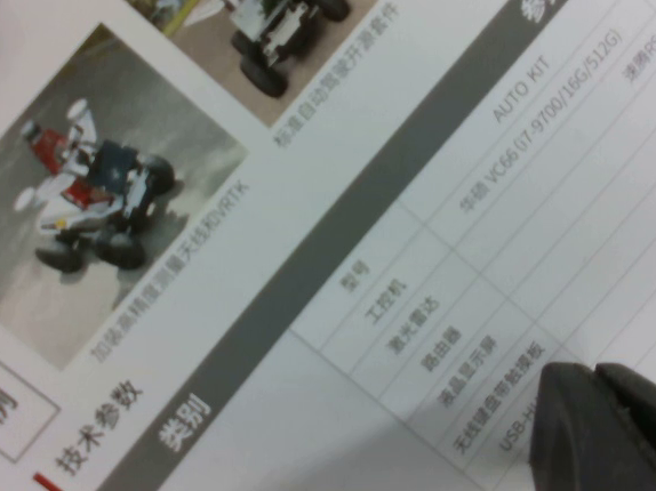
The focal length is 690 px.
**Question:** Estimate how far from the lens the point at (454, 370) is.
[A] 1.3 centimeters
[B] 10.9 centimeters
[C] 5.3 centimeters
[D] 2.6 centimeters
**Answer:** B

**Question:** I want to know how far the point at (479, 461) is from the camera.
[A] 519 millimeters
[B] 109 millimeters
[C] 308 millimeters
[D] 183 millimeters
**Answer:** B

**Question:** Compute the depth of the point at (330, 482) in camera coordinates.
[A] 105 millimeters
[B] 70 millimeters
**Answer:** A

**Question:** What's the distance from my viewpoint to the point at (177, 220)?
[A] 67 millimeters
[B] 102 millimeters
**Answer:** B

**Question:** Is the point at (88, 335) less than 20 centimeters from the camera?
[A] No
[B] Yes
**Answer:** B

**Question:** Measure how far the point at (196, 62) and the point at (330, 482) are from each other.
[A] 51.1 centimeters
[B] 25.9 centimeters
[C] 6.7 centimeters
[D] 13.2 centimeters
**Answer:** C

